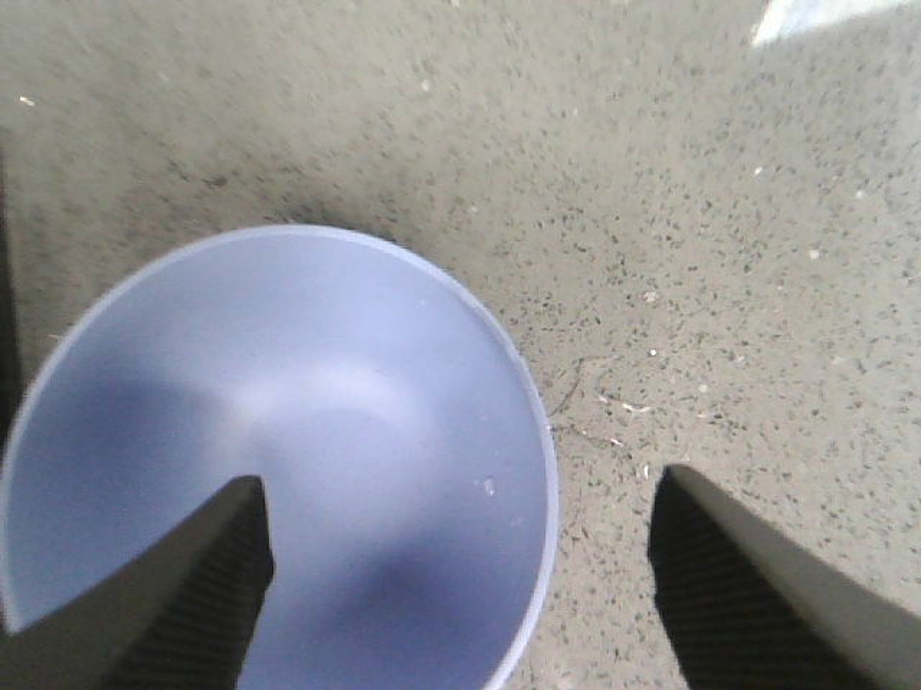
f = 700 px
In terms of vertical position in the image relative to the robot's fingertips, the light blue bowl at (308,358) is further up.
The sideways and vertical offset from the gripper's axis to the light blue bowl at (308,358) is 57 mm to the left and 30 mm down.
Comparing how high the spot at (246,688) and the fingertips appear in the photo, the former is lower.
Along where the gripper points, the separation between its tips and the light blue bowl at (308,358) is 141 mm.
